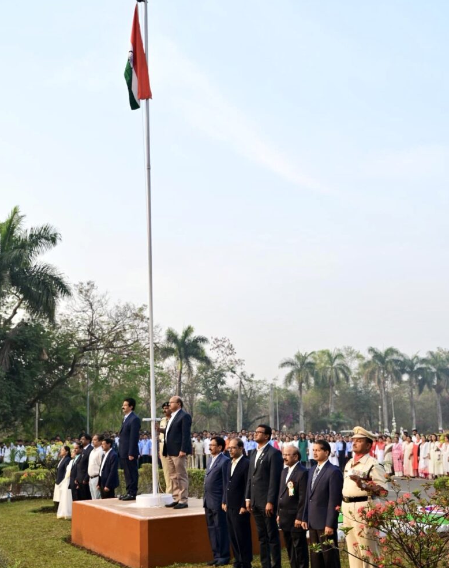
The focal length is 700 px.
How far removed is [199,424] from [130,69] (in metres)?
51.8

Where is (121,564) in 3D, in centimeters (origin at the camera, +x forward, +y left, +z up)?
(877, 129, -352)

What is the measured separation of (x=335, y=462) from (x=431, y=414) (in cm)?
5628

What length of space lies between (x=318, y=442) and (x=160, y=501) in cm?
336

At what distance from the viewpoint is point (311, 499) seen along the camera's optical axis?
6964 millimetres

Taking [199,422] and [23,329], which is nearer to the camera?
[23,329]

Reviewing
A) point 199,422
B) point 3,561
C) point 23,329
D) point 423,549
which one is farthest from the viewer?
point 199,422

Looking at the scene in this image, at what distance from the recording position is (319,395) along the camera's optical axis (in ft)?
241

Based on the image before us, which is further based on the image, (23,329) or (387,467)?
(23,329)

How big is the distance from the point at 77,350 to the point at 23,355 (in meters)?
4.00

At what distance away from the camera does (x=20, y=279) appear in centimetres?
3057

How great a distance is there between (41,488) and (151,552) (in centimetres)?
1148

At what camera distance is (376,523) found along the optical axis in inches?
191

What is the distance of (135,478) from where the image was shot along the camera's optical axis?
1086 centimetres

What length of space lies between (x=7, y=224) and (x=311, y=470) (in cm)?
2733

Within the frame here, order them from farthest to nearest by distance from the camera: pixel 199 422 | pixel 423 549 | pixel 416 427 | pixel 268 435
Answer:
pixel 416 427 → pixel 199 422 → pixel 268 435 → pixel 423 549

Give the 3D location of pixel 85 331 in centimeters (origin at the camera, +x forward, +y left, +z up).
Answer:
(3610, 721, -245)

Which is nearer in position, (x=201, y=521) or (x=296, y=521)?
(x=296, y=521)

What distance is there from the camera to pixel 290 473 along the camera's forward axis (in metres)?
7.46

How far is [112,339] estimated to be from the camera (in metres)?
36.2

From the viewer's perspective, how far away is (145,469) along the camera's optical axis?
19403 mm

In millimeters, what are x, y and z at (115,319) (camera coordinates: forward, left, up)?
(36601, 5737, -1849)

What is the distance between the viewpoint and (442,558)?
513 centimetres
